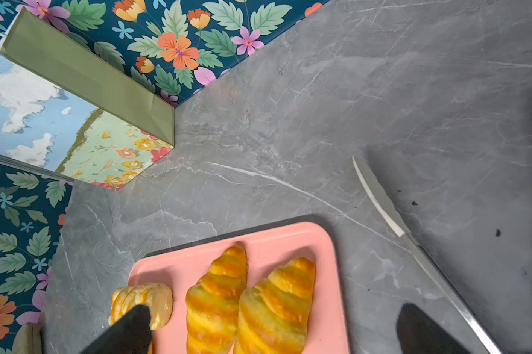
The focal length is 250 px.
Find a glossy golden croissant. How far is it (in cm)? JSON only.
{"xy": [274, 310], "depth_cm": 24.8}
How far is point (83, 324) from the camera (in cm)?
50.3
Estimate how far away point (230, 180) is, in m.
0.406
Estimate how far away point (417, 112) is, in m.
0.281
